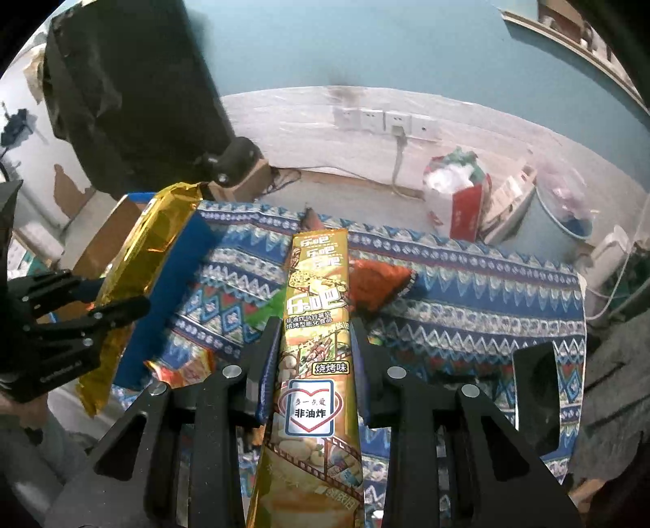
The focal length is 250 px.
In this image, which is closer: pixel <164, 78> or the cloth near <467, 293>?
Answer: The cloth near <467, 293>.
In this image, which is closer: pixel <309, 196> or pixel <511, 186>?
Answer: Pixel <511, 186>.
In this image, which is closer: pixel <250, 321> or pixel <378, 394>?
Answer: Pixel <378, 394>.
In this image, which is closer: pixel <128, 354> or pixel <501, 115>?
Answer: Pixel <128, 354>.
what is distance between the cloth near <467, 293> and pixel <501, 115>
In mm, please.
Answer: Roughly 591 millimeters.
